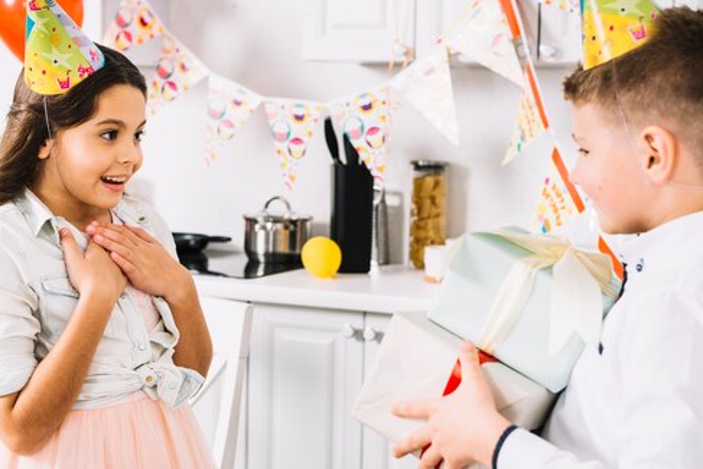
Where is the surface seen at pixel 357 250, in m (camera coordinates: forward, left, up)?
(2.71, -0.01, -0.04)

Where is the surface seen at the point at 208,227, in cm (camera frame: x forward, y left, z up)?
(314, 41, 2)

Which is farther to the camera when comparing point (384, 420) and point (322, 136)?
point (322, 136)

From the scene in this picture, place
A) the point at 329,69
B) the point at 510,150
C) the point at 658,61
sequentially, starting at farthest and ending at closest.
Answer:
1. the point at 329,69
2. the point at 510,150
3. the point at 658,61

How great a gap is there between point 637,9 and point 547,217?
1.16m

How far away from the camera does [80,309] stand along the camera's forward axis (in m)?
1.43

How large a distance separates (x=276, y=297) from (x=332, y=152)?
46 centimetres

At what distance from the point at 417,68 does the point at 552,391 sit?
1380 mm

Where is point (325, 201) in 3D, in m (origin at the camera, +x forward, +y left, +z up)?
(2.98, 0.07, 0.09)

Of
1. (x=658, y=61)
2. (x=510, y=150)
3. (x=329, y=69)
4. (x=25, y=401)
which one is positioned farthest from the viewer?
(x=329, y=69)

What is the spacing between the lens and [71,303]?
4.82 ft

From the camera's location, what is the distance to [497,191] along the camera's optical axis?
2795mm

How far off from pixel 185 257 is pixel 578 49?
3.73 ft

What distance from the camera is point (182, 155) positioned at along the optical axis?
10.3 ft

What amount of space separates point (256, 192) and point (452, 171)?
22.8 inches

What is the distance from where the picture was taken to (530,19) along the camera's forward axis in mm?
2441

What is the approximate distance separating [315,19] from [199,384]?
1.24m

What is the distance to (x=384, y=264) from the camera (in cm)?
287

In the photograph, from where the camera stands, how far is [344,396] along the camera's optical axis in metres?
2.44

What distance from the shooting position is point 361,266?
8.90 ft

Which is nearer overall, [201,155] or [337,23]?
[337,23]

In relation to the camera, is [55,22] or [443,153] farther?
[443,153]

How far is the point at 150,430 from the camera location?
150 centimetres
